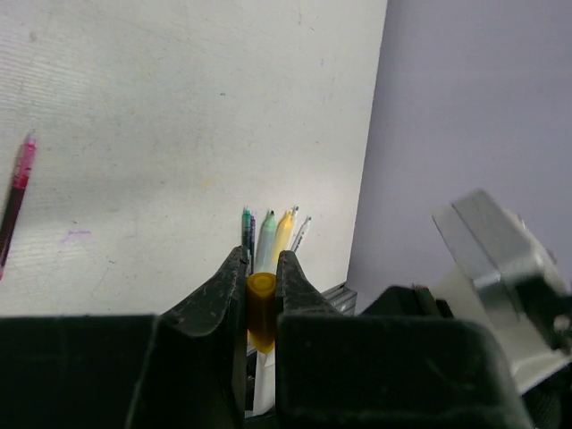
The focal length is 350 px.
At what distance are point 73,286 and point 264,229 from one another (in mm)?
267

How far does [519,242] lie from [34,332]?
0.132m

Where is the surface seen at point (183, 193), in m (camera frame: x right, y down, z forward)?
(-0.110, -0.028, 0.405)

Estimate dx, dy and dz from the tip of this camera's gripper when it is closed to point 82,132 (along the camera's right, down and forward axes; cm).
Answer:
(-16.8, -9.2, 15.7)

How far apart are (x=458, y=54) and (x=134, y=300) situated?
2.272ft

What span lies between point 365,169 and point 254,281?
718mm

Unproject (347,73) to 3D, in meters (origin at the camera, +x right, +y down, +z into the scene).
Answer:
(0.121, -0.258, 0.625)

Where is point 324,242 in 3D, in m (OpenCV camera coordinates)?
(0.090, 0.049, 0.694)

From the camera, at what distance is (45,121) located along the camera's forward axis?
0.282 m

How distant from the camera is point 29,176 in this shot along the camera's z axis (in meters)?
0.282

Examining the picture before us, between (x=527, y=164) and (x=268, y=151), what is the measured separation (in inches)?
18.22

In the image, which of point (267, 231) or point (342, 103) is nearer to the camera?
point (267, 231)

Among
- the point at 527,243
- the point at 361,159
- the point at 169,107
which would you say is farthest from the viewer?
the point at 361,159

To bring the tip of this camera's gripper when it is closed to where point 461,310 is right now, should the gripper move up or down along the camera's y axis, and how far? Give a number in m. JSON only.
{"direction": "down", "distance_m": 0.025}

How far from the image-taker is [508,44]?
605mm

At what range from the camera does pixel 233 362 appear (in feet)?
0.233

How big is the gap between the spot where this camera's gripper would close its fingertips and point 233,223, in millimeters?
336

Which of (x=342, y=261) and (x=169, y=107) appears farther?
(x=342, y=261)

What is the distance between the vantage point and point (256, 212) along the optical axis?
0.513 metres

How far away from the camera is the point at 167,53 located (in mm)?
352

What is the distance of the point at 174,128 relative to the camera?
37.7cm

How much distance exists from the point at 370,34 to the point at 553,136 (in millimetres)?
366

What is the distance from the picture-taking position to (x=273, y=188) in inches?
20.92

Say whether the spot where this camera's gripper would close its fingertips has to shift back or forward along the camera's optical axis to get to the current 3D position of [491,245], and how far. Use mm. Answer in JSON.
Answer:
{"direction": "back", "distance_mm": 31}

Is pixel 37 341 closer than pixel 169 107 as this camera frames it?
Yes

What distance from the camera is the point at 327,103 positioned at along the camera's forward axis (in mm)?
596

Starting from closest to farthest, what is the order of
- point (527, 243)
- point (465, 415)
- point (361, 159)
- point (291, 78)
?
point (465, 415)
point (527, 243)
point (291, 78)
point (361, 159)
